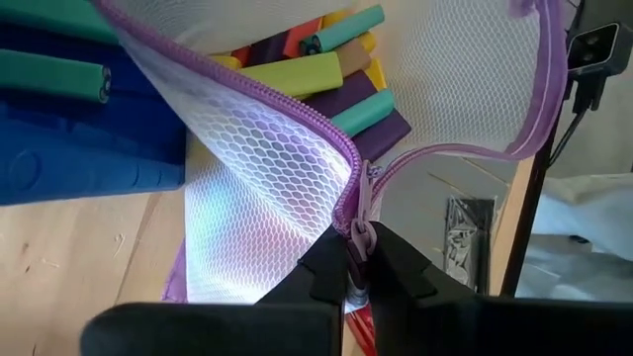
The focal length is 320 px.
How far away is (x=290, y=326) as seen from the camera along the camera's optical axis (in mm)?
35

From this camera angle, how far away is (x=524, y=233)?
0.35m

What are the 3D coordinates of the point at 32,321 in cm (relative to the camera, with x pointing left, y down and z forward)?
(21.0, 10.3, 23.2)

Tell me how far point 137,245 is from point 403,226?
0.768ft

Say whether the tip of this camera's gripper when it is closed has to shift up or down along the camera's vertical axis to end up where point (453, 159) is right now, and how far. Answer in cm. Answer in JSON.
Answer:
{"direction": "up", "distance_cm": 4.1}

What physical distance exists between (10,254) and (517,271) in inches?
18.14

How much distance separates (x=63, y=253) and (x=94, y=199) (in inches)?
1.78

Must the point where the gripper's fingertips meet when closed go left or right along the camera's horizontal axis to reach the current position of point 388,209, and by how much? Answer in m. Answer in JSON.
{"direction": "right", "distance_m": 0.057}

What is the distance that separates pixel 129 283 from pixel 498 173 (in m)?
0.37

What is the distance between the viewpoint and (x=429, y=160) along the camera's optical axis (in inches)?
12.67

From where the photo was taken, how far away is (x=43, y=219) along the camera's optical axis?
0.23 meters

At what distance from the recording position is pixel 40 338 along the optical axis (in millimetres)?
233

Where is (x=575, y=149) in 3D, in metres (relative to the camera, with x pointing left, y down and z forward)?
(-1.188, -0.143, 1.469)

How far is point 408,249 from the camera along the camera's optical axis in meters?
0.08

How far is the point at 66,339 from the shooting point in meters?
0.24

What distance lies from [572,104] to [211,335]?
1.491 ft

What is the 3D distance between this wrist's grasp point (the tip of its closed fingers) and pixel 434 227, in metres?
0.24

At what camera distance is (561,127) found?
365mm

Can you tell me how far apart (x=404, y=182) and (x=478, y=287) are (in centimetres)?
13.8

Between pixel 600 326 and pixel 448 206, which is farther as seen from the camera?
pixel 448 206

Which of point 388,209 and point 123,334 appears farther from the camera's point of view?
point 388,209

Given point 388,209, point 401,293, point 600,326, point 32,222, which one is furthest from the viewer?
point 388,209

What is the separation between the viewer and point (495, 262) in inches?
13.51

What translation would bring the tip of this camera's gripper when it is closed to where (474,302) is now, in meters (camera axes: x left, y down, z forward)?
(-0.008, -0.005, -0.072)

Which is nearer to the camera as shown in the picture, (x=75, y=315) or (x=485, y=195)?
(x=75, y=315)

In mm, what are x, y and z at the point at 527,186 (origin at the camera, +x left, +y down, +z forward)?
(-235, 6, 357)

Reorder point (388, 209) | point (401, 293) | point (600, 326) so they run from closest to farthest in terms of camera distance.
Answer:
point (600, 326)
point (401, 293)
point (388, 209)
